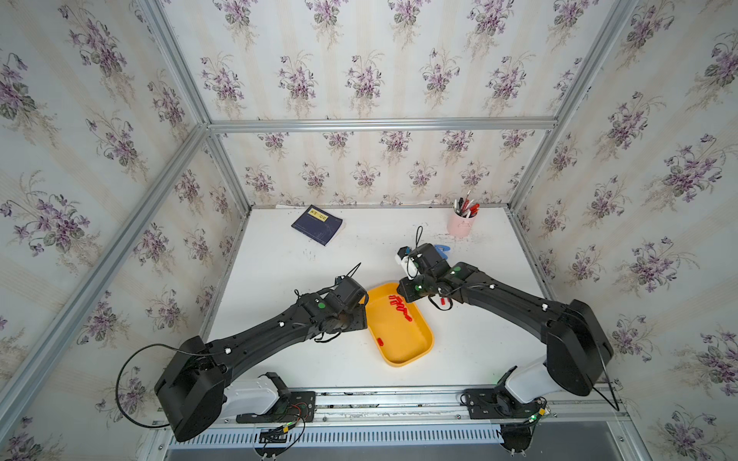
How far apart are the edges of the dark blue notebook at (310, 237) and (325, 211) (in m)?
0.130
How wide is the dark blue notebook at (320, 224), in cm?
18.1
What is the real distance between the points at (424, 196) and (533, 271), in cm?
51.5
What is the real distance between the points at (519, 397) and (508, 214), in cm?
80.7
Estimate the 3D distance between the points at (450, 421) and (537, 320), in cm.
44.0
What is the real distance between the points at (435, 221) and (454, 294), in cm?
59.1
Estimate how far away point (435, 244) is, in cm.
109.9
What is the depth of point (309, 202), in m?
1.238
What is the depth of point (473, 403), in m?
0.747
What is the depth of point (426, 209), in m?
1.244
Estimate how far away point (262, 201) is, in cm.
124.8
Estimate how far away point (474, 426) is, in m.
0.729
